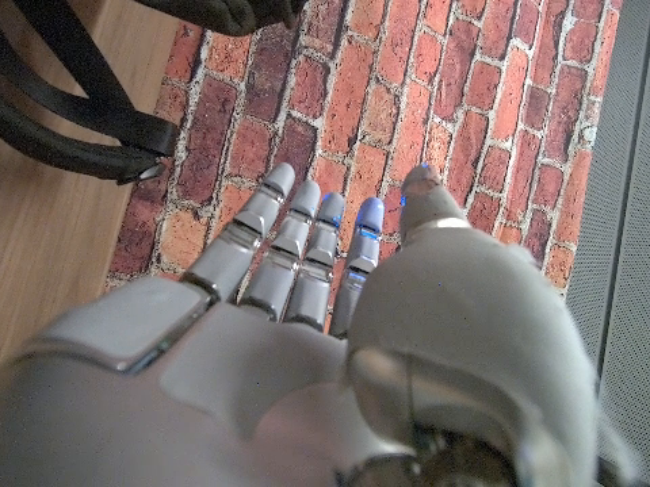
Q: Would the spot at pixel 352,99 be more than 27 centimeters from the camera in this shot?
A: yes
